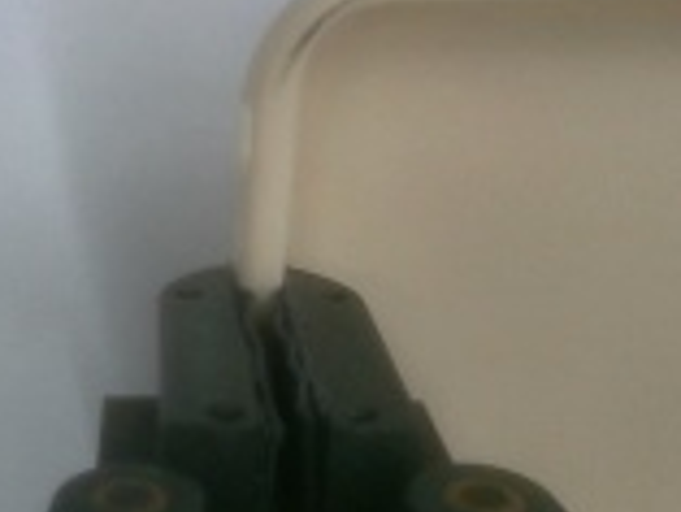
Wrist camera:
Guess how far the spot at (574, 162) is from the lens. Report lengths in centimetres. 13.3 cm
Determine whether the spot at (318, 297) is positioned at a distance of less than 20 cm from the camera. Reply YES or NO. YES
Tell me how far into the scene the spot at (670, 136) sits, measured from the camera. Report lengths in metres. 0.135 m
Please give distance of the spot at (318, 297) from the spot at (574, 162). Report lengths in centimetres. 4.6 cm
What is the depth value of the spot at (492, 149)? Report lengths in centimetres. 13.0 cm
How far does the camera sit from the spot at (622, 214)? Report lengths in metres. 0.137 m
